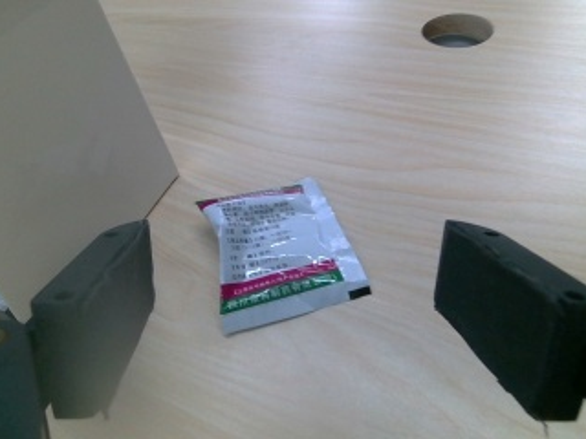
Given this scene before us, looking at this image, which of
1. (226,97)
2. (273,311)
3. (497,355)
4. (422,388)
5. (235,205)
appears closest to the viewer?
(497,355)

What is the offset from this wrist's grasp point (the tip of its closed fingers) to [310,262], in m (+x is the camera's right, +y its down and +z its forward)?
(0.009, 0.014, 0.080)

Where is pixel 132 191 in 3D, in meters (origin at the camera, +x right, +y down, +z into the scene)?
(-0.090, -0.016, 0.216)

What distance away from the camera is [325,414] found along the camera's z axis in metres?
0.158

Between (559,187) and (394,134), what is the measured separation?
0.089 metres

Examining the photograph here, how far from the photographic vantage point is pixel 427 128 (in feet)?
0.819

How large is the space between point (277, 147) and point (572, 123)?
16.9cm

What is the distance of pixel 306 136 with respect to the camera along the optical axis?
0.260 meters

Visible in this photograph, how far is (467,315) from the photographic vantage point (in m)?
0.091

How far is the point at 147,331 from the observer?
187 millimetres

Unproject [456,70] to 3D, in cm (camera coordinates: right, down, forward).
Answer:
(11.1, -10.2, 28.2)

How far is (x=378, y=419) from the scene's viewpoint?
0.155m

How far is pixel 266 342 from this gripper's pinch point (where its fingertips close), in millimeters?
82

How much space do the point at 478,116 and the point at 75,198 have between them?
233mm

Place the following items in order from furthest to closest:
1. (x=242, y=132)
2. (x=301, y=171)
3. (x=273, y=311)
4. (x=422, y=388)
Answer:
(x=242, y=132), (x=301, y=171), (x=273, y=311), (x=422, y=388)

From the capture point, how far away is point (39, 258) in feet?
0.559

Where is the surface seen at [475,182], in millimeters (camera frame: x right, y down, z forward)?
(96, -20, 220)

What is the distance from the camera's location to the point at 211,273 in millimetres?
203

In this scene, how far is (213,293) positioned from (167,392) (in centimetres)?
4.9

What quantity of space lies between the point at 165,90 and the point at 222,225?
0.581 ft

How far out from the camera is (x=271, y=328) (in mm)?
182

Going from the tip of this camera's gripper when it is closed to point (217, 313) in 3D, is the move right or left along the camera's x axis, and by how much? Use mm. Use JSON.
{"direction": "left", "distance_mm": 36}

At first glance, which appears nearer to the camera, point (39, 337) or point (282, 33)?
point (39, 337)

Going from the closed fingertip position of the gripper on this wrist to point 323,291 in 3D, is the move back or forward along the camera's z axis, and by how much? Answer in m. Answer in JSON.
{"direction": "forward", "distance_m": 0.073}

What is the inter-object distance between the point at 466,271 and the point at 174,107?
0.265m

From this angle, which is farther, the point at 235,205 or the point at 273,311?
the point at 235,205

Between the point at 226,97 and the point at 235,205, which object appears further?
the point at 226,97
